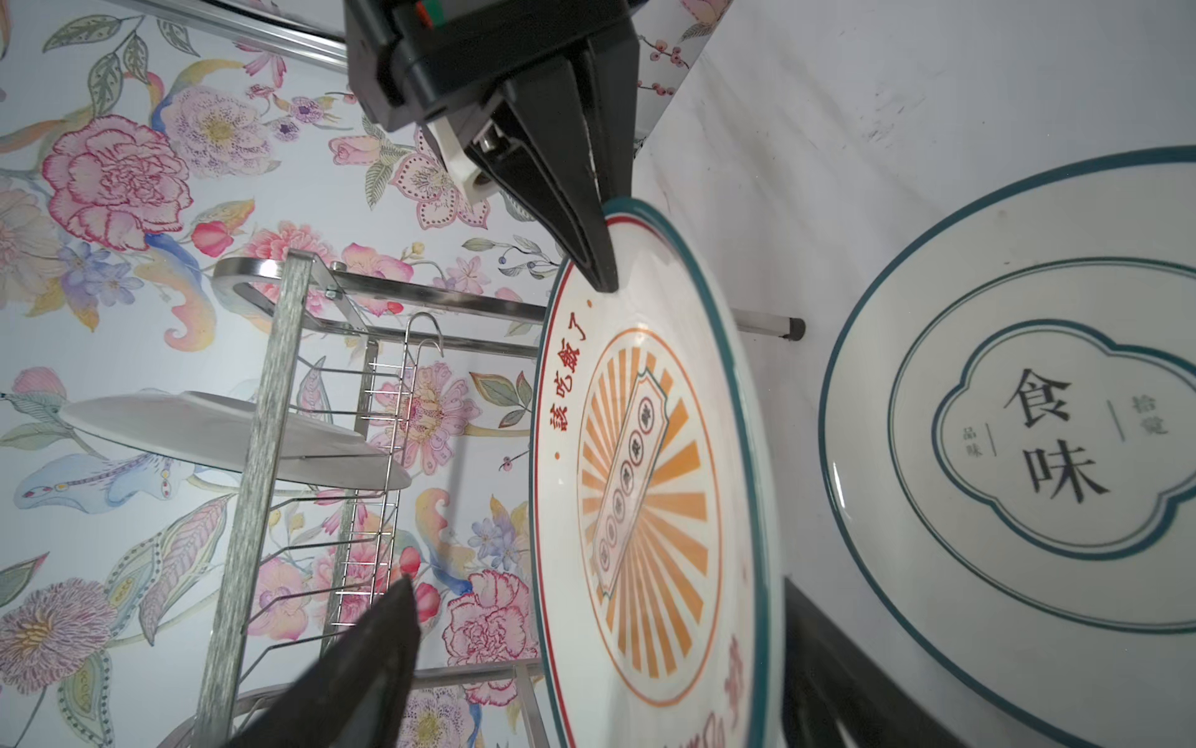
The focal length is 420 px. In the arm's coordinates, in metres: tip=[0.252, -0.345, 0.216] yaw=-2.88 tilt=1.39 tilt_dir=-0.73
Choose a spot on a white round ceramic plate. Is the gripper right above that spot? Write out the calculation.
White round ceramic plate: at (1006, 429)
Spot straight below the gripper: (721, 605)
Gap right in the image ≈ -0.008 m, after correcting for the viewing angle (in raw pixels, the point is right of the landing spot)
Gap up in the image ≈ 0.064 m
Image right, in the arm's axes = (cos(yaw), sin(yaw)) = (cos(-2.88), sin(-2.88)) = (-0.966, -0.259)
Image up, in the arm's axes = (-sin(yaw), cos(yaw)) = (0.259, -0.966)
Move = gap right × image right + gap up × image up = -0.008 × (-0.966, -0.259) + 0.064 × (0.259, -0.966) = (0.024, -0.060) m
Target = tip + move = (0.252, -0.345) + (0.024, -0.060) = (0.276, -0.405) m
Length of the move = √(0.024² + (-0.060)²) = 0.065 m
Lined up (within 0.02 m)? 0.065 ≥ 0.02, so no
